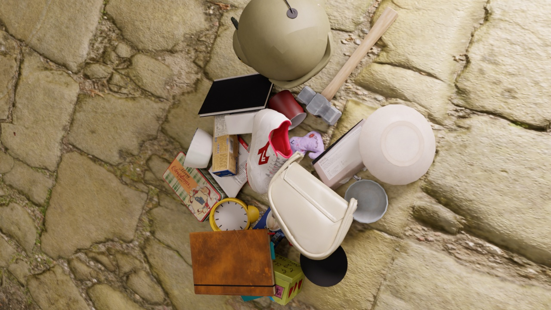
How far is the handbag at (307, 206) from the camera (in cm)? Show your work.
Edges: (272, 178), (343, 240)
Physical size ≈ 23.1 cm
Size in the image = √((343 - 272)² + (240 - 178)²) = 94 px
Focal length ≈ 390 px
Distance from the camera = focal length · physical size / size in the image = 390 · 23.1 / 94 = 95.8 cm
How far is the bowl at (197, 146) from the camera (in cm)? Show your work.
Edges: (206, 131), (192, 167)
Physical size ≈ 11.1 cm
Size in the image = √((206 - 192)² + (167 - 131)²) = 39 px
Distance from the camera = focal length · physical size / size in the image = 390 · 11.1 / 39 = 111.0 cm
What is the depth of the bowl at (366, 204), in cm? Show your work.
Edges: (344, 198), (387, 198)
Physical size ≈ 10.8 cm
Size in the image = 387 - 344 = 43 px
Distance from the camera = focal length · physical size / size in the image = 390 · 10.8 / 43 = 98.0 cm
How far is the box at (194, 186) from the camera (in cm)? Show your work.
Edges: (172, 161), (212, 207)
Physical size ≈ 18.3 cm
Size in the image = √((212 - 172)² + (207 - 161)²) = 61 px
Distance from the camera = focal length · physical size / size in the image = 390 · 18.3 / 61 = 117.0 cm
